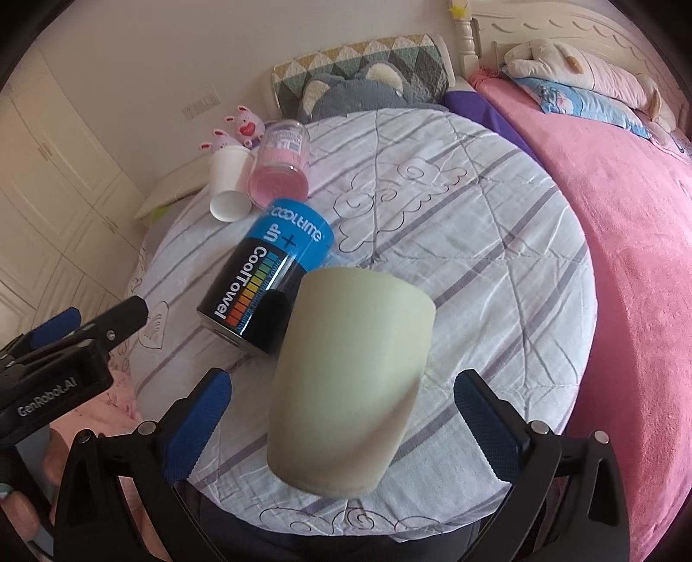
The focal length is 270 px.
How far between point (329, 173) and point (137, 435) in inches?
12.47

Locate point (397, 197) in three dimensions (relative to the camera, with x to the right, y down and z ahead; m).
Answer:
(0.055, -0.096, 0.244)

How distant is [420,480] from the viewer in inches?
4.85

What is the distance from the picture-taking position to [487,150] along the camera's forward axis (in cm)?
24.7

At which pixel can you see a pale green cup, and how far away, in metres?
[350, 381], 0.108 metres

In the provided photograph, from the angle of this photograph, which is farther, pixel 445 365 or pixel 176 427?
pixel 445 365

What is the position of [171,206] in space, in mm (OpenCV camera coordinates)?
(-854, -455, 1092)

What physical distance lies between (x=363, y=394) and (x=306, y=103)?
39.90 inches

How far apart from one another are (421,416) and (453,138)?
1.048ft

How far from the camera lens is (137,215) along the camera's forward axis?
4.208 ft

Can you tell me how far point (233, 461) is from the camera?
0.524 ft

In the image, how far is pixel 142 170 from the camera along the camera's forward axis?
1.378 meters

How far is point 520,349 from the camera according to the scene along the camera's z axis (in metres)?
0.142

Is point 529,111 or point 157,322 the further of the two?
point 529,111

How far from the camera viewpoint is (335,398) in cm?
10.6

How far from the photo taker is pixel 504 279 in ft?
0.556

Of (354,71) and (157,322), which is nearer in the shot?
(157,322)

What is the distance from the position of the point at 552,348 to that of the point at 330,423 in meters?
0.150
